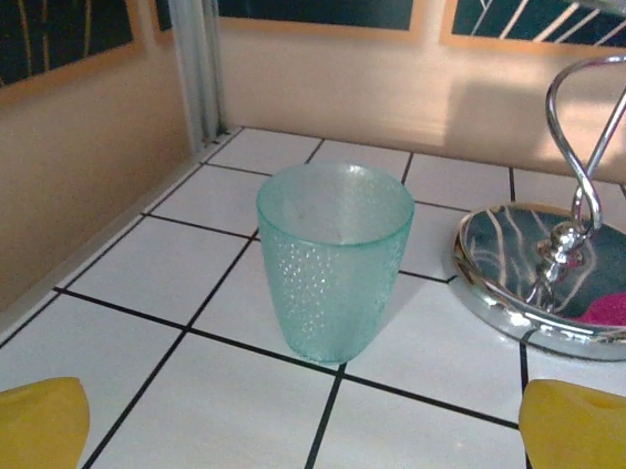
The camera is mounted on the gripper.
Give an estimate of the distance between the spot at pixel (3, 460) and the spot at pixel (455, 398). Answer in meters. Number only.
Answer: 0.220
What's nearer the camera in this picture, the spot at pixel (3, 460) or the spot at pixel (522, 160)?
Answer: spot at pixel (3, 460)
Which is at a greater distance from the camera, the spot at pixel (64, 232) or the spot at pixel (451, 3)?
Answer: spot at pixel (451, 3)
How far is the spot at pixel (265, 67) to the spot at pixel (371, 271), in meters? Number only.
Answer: 0.384
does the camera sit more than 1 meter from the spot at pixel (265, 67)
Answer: No
